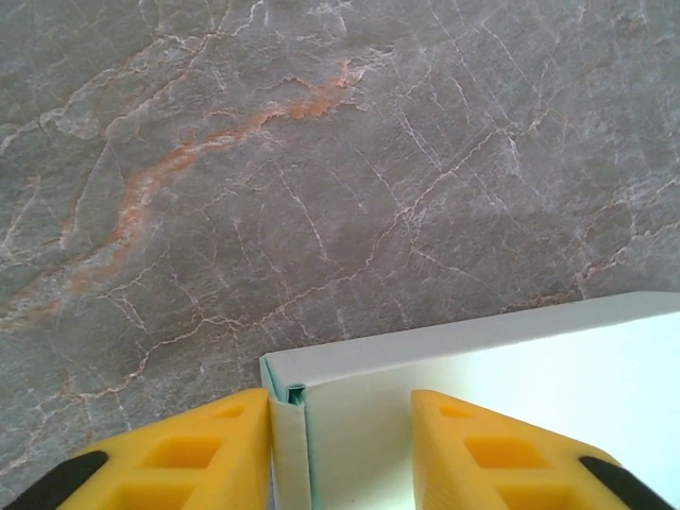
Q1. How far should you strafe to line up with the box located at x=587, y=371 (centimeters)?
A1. 6.4 centimeters to the right

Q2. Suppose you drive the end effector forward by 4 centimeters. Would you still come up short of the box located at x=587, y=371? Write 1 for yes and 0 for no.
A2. 0

